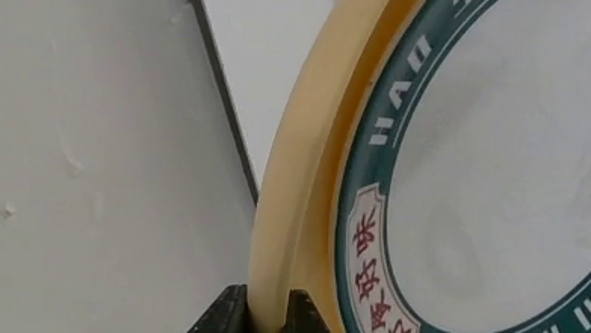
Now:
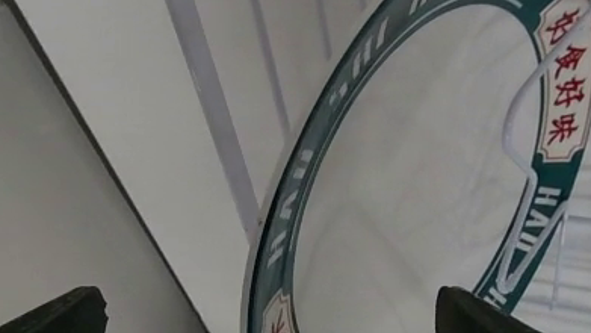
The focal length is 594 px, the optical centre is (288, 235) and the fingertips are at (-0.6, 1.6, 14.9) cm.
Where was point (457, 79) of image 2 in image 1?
[585, 42]
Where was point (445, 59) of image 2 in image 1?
[574, 18]
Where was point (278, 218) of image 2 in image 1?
[387, 96]
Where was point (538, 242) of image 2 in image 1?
out of view
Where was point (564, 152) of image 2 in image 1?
out of view
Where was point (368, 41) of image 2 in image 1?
out of view
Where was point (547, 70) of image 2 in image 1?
out of view
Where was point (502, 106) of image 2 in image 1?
out of view
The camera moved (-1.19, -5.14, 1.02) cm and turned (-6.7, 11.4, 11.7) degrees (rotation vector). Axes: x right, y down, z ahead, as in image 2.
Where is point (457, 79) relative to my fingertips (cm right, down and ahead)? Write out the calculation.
Same point in image 1: (585, 42)
Lens distortion: small
Corrected for the turn = (585, 42) rotated by (6.7, -11.4, -11.7) degrees = (410, -66)
Shift in y = -66 − 79 = -145 px
Pixels from centre = -66 − 235 = -301 px
Depth = (focal length × move down − pixels from centre × move ahead) / shift = (594 × (-5.14) − (-301) × 1.02) / (-145) = (-3053.16 − (-307.02)) / (-145) = -2746.14 / (-145) = 18.9 cm
Right of the camera = (x − centre x) × depth / focal length = (457 − 288) × 18.9 / 594 = 5.4 cm
Down from the camera = (y − centre y) × depth / focal length = (79 − 235) × 18.9 / 594 = -5.0 cm
From the fingertips = (right, down, depth) − fingertips = (5.4, -5.0, 18.9) − (-0.6, 1.6, 14.9) = (6.0, -6.6, 4.0) cm
Between the fingers? no
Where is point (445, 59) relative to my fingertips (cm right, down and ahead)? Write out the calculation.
Same point in image 1: (574, 18)
Lens distortion: small
Corrected for the turn = (574, 18) rotated by (6.7, -11.4, -11.7) degrees = (397, -89)
Shift in y = -89 − 59 = -148 px
Pixels from centre = -89 − 235 = -324 px
Depth = (focal length × move down − pixels from centre × move ahead) / shift = (594 × (-5.14) − (-324) × 1.02) / (-148) = (-3053.16 − (-330.48)) / (-148) = -2722.68 / (-148) = 18.4 cm
Right of the camera = (x − centre x) × depth / focal length = (445 − 288) × 18.4 / 594 = 4.9 cm
Down from the camera = (y − centre y) × depth / focal length = (59 − 235) × 18.4 / 594 = -5.5 cm
From the fingertips = (right, down, depth) − fingertips = (4.9, -5.5, 18.4) − (-0.6, 1.6, 14.9) = (5.5, -7.1, 3.5) cm
Between the fingers? no
